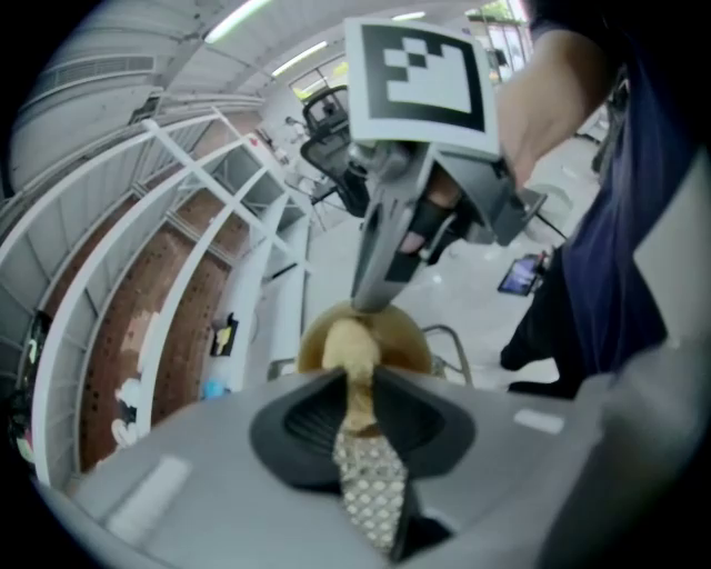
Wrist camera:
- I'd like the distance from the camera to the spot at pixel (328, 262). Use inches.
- 63.5 inches
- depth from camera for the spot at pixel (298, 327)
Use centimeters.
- 119.6 centimeters
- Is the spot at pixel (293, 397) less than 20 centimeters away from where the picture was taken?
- yes
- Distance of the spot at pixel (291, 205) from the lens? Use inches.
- 76.1 inches
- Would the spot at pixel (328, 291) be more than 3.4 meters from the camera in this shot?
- no
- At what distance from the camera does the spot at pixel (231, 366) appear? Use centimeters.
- 68.3 centimeters
